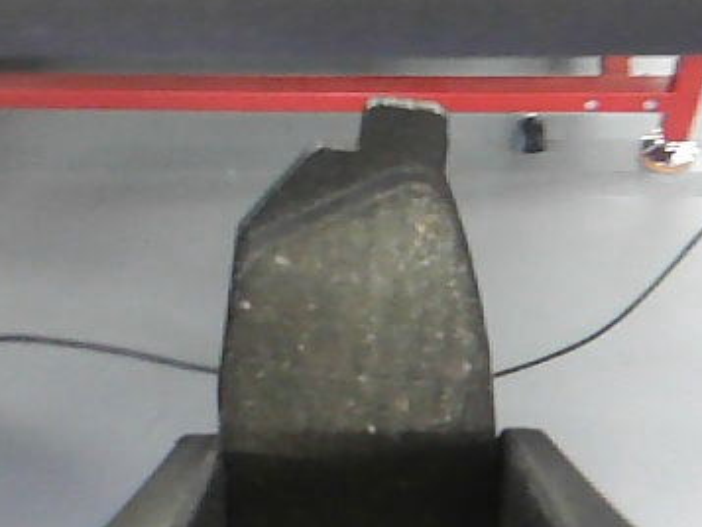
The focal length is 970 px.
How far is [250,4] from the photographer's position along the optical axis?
0.57 meters

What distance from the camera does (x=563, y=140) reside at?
5.244 ft

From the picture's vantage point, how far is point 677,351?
4.372ft

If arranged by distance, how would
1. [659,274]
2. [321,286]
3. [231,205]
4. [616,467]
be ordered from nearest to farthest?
[321,286], [616,467], [659,274], [231,205]

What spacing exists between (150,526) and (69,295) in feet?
4.66

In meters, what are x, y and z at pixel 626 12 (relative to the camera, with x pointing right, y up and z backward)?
(0.151, 0.138, -0.531)

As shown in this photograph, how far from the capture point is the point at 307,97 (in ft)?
4.84

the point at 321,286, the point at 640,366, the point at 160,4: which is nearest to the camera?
the point at 321,286

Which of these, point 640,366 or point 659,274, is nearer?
point 640,366

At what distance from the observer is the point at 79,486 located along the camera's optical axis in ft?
4.15

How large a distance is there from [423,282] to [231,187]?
145.6cm

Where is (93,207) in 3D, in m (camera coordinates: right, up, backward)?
(-0.413, 0.090, -1.569)

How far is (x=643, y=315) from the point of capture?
1.37 m

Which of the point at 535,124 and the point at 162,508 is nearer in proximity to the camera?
the point at 162,508

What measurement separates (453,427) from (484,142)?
1.52 meters

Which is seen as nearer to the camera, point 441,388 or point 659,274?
point 441,388

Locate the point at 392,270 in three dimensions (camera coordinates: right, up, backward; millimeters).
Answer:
(6, -1, -127)

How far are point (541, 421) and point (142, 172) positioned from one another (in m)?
0.77

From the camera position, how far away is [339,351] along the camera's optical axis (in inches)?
4.88

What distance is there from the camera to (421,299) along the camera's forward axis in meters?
0.13

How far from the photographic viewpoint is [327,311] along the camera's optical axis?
0.411 ft

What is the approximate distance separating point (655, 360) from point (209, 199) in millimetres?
720

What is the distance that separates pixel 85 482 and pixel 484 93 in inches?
31.77
